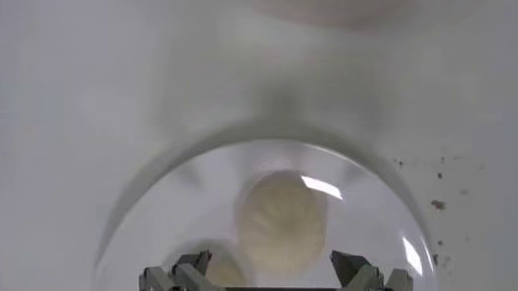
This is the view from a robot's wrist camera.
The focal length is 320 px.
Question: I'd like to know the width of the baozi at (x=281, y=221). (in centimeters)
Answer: About 8.3 cm, judging by the image.

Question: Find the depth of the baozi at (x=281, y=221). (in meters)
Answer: The depth is 0.297 m.

